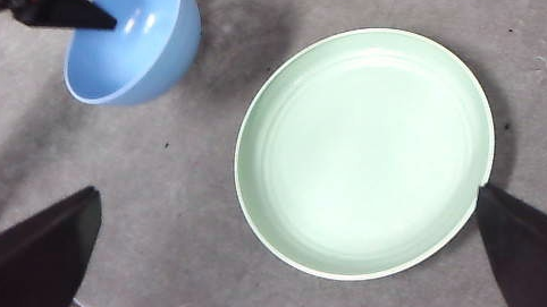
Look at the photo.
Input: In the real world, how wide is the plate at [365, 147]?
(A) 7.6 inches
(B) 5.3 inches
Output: A
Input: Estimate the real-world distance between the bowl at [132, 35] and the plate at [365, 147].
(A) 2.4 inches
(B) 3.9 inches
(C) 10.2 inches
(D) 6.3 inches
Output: C
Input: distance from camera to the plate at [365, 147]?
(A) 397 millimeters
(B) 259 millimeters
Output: A
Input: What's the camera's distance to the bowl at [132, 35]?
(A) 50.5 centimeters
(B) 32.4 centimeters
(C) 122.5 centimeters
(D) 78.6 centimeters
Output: A
